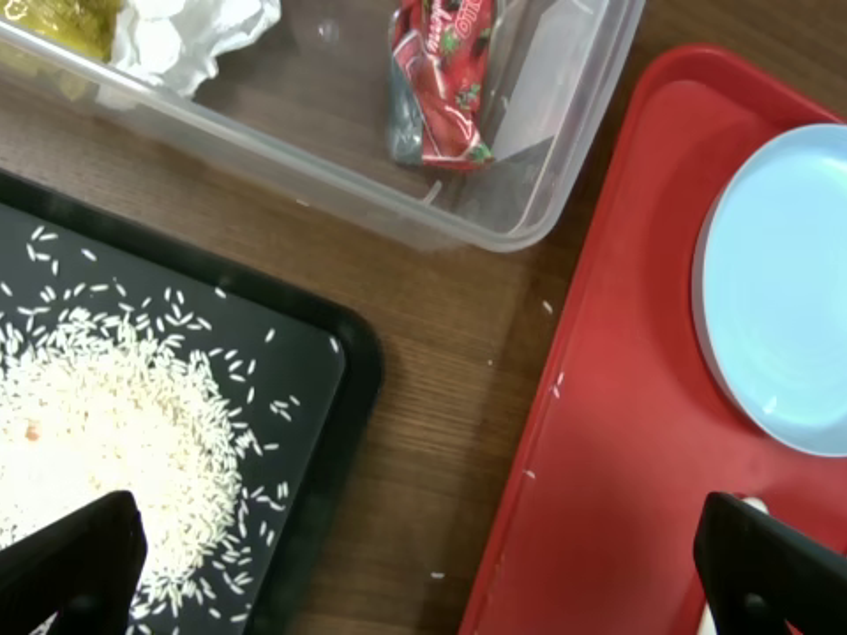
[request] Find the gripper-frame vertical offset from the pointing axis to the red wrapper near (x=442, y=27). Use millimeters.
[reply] up 77
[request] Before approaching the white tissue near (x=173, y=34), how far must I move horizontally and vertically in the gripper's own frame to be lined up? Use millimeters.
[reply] left 93, up 75
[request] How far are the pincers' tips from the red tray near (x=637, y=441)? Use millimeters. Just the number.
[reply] 240
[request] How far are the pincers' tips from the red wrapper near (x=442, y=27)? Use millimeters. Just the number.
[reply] 222
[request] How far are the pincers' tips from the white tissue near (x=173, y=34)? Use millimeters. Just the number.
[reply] 205
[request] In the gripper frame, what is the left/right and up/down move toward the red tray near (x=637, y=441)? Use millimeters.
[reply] right 114, down 120
